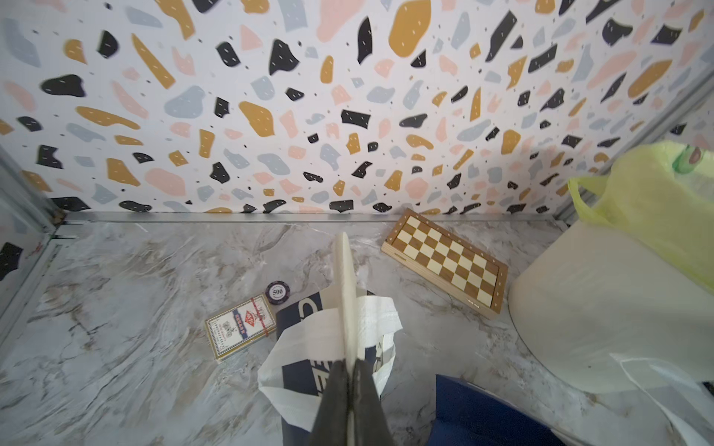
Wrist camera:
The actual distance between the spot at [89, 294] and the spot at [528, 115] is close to 79 cm.
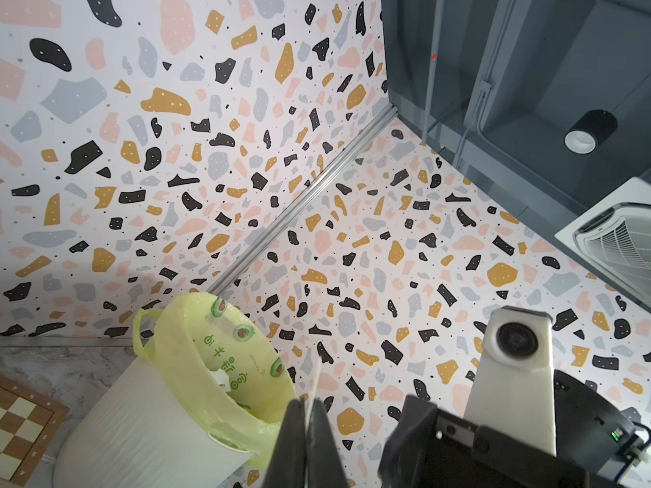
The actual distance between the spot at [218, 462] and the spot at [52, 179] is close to 44 cm.
